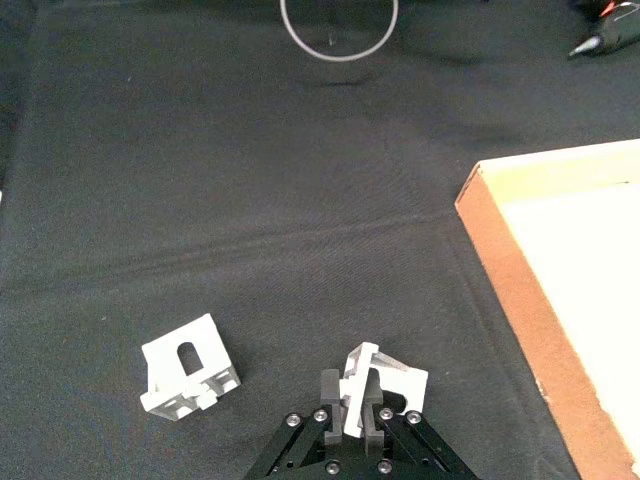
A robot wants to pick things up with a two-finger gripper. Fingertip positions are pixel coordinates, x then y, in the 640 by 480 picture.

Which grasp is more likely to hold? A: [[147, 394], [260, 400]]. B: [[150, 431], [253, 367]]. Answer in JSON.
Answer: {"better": "B", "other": "blocked"}

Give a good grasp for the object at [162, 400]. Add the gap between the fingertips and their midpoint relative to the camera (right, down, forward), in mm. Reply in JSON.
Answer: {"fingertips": [[143, 427], [257, 367]], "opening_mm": 53, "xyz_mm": [-52, 69, 175]}

